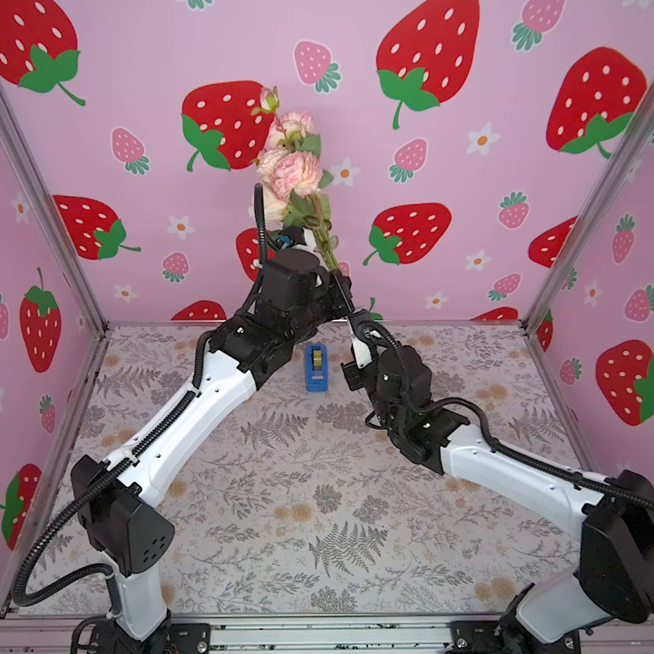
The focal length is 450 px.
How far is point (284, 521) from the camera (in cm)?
88.9
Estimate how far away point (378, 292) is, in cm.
120.2
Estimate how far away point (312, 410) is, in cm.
105.8
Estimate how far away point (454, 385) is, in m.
1.10
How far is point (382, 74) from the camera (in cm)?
81.5
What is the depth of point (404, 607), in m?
0.79
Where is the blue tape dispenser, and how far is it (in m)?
(317, 356), 1.085 m
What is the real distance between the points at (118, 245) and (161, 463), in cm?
77.7
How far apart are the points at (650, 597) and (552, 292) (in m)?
0.89
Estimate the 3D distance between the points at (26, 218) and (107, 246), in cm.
17.8
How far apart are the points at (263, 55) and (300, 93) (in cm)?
8.8
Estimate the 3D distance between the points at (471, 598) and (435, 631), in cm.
8.8
